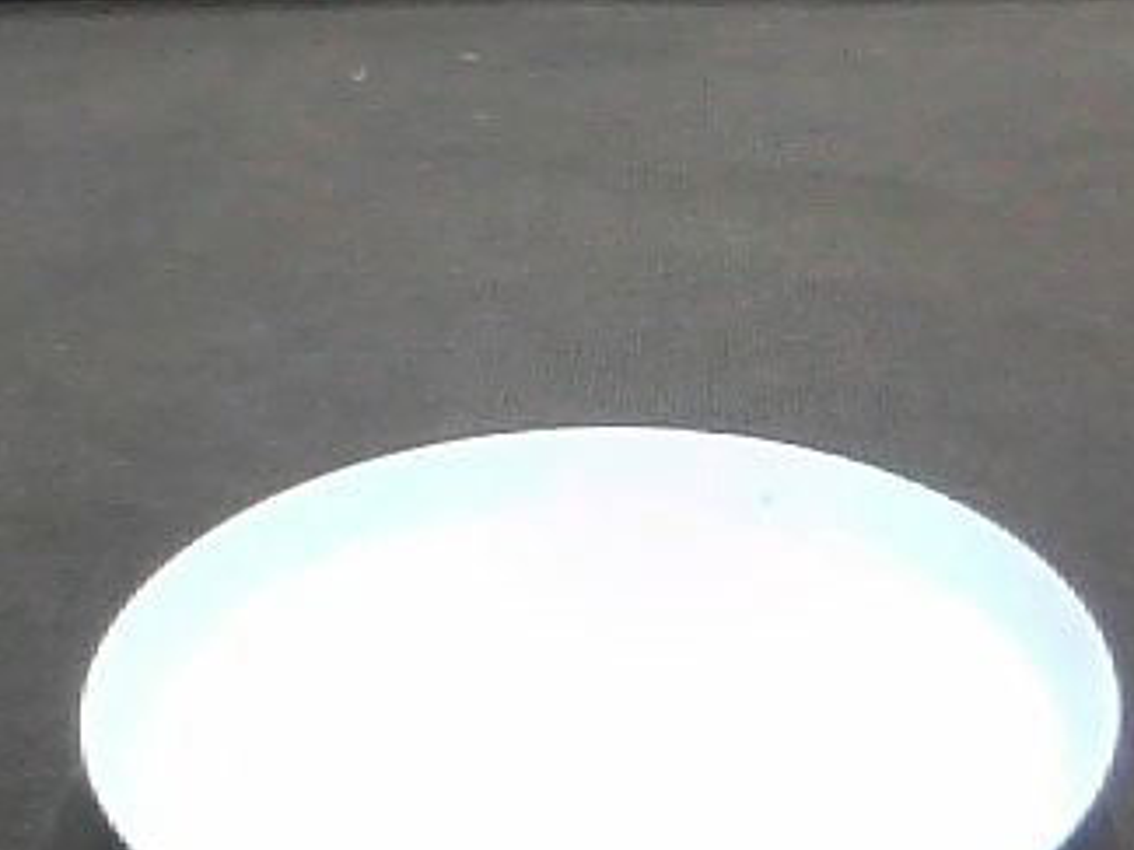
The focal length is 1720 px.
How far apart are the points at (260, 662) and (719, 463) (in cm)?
11.4
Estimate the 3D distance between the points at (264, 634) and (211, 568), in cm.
1.8
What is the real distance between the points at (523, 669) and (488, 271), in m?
0.256
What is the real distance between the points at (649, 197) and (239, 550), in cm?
32.3
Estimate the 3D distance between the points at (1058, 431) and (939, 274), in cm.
12.4
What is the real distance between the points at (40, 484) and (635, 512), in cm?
15.2
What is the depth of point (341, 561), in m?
0.373
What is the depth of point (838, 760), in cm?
31.1
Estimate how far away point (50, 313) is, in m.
0.541
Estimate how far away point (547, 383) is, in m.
0.484
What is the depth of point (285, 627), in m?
0.356
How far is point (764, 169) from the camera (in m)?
0.678
